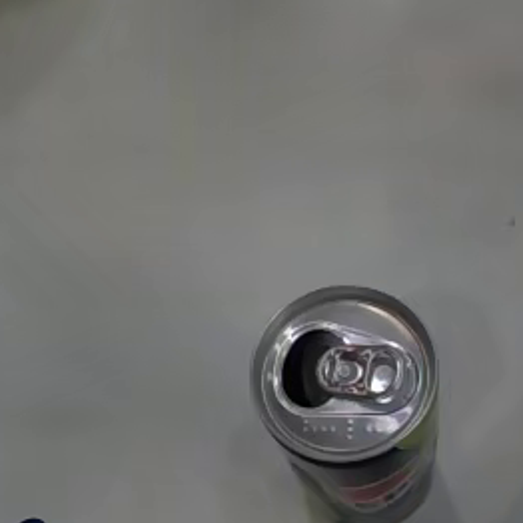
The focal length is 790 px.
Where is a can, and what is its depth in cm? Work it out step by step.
Location: (346, 400)
Edges: (288, 454), (434, 349)
Size in the image = √((434 − 288)² + (454 − 349)²) = 180 px
Real size ≈ 4.9 cm
Depth = focal length × real size ÷ size in the image = 790 × 4.9 ÷ 180 = 21.5 cm
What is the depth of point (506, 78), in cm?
38.9
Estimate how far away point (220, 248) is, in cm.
36.0
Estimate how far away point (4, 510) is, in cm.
31.4
